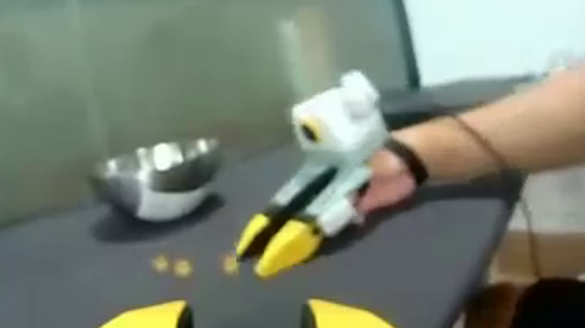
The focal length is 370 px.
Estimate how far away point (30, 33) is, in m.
0.668
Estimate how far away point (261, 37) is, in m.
1.062
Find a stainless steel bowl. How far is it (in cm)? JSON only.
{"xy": [157, 183], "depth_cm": 43.7}
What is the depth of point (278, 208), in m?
0.360
